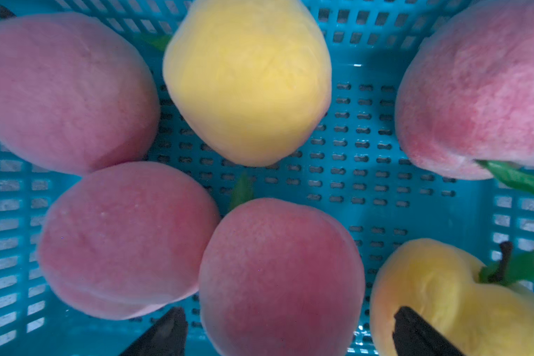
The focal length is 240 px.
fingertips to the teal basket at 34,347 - 7 inches
